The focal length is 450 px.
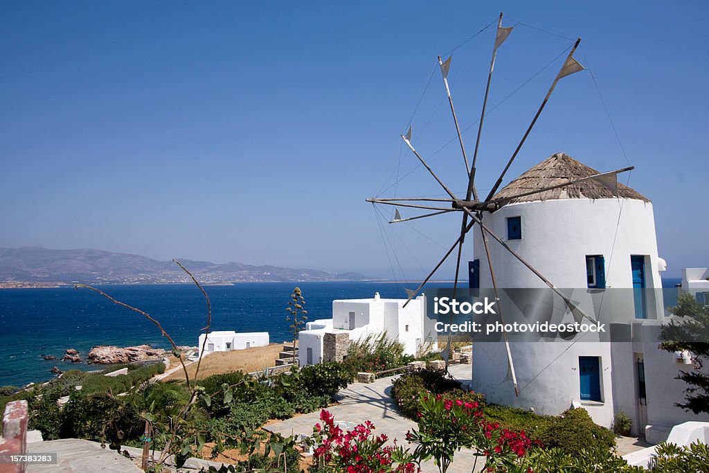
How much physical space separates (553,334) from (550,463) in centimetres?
836

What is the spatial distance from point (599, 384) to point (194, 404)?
41.4ft

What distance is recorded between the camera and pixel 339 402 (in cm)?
1600

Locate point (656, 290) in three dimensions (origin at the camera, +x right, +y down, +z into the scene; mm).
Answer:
(9185, 1645, 13836)

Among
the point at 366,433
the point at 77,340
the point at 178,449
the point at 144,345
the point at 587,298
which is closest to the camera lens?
the point at 178,449

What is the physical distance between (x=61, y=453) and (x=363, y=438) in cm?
414

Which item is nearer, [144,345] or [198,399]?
[198,399]

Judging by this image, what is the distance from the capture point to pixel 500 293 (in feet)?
47.3

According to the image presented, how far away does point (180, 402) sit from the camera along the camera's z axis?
4918 millimetres

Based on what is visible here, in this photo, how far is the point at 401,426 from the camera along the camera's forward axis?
13266 mm

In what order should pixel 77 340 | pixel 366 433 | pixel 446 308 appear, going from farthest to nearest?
1. pixel 77 340
2. pixel 446 308
3. pixel 366 433

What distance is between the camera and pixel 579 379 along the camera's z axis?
13.1m

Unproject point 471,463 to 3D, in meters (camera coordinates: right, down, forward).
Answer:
(2.81, 5.44, 10.88)

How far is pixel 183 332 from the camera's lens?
250 ft

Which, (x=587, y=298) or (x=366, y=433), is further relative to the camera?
(x=587, y=298)

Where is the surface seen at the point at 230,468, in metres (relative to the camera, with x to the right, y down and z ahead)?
(-1.03, 1.93, 3.78)

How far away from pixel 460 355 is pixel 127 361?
132ft

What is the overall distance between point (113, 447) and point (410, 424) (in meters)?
10.8

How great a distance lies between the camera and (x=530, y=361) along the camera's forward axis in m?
13.6

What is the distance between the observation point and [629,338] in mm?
13016

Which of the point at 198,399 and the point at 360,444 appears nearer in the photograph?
the point at 198,399

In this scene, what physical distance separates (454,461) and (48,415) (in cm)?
1037

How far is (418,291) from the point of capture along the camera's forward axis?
15391 millimetres
